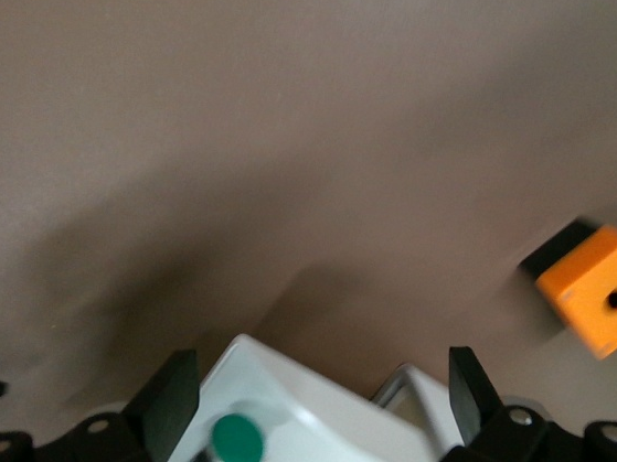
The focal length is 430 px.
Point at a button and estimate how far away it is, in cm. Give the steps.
Location: (238, 437)
Endpoints: (211, 437), (264, 437)
Apparent size = 264 − 211 = 53 px
True size ≈ 3.4 cm
Distance = focal length × true size / apparent size = 430 × 3.4 / 53 = 27.6 cm
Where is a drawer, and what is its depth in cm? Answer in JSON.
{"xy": [304, 407], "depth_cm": 27.5}
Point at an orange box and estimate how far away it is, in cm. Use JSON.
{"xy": [606, 292], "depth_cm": 33.4}
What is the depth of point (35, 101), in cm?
30.6
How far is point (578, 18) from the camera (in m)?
0.339
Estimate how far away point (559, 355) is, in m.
0.419
